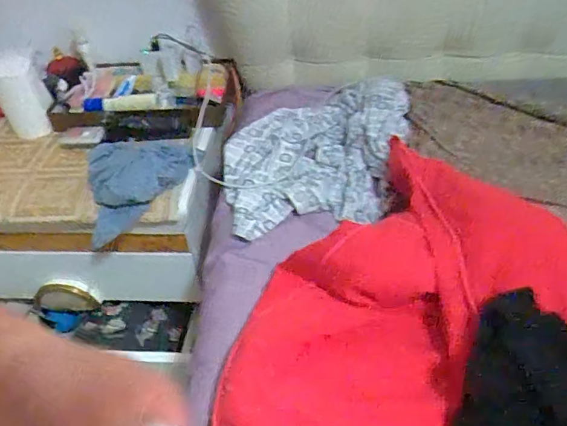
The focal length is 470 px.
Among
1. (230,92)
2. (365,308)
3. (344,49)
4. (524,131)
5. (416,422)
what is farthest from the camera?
(230,92)

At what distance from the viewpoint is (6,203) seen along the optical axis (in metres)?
0.77

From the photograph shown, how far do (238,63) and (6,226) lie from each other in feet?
1.72

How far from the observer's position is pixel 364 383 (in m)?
0.51

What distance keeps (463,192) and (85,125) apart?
2.221ft

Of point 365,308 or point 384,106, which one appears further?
point 384,106

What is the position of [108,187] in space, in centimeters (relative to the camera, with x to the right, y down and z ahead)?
(-26.7, -3.8, 71.9)

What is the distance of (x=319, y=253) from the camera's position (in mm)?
567

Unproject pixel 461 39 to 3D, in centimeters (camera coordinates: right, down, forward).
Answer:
(31.7, -31.0, 84.0)

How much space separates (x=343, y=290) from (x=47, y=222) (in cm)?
50.0

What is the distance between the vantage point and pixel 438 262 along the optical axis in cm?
52.4

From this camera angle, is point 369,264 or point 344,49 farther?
point 344,49

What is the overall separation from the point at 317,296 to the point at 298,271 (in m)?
0.04

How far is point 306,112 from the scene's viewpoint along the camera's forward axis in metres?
0.84

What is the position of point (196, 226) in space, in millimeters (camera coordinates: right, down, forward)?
(-142, 22, 771)

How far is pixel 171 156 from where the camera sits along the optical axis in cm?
76.6

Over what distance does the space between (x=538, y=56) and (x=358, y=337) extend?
0.64m

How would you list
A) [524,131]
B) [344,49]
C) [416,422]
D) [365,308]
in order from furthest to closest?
[344,49]
[524,131]
[365,308]
[416,422]

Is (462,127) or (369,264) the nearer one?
(369,264)

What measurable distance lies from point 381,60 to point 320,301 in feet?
1.69

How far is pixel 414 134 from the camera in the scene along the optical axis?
0.74 m

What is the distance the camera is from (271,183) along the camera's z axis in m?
0.73

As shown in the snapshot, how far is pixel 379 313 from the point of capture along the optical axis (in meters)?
0.54
